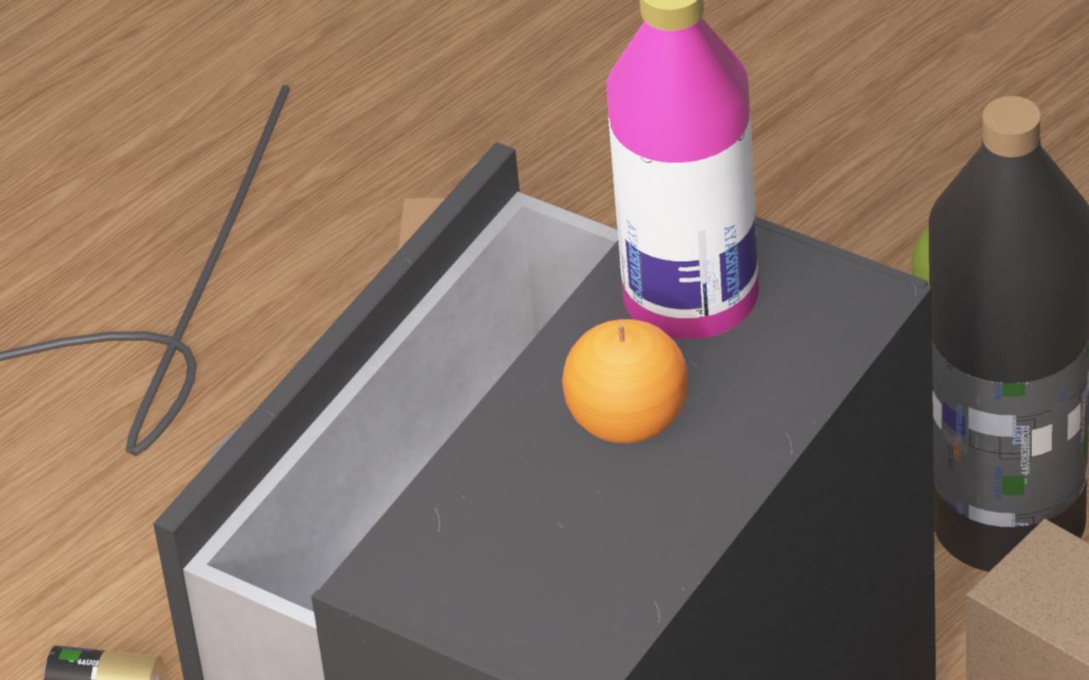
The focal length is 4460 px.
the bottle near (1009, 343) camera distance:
239 cm
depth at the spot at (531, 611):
208 cm
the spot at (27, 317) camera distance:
272 cm
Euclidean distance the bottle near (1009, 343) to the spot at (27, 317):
66 cm
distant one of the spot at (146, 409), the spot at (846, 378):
the spot at (146, 409)
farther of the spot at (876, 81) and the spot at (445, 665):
the spot at (876, 81)
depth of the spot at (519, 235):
234 cm
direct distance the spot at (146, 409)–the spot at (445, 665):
62 cm
